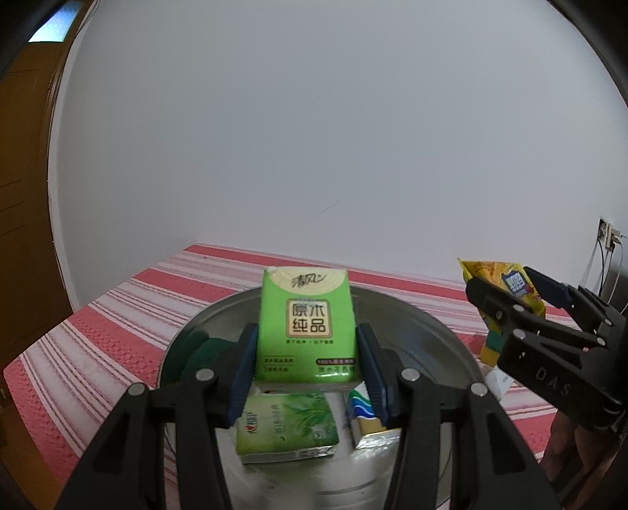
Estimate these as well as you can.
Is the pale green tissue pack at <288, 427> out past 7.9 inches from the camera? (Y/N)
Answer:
N
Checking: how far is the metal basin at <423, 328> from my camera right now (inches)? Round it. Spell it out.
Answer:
ten inches
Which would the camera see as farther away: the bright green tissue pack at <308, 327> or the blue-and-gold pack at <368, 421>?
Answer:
the blue-and-gold pack
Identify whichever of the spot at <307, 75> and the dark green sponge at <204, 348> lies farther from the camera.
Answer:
the spot at <307, 75>
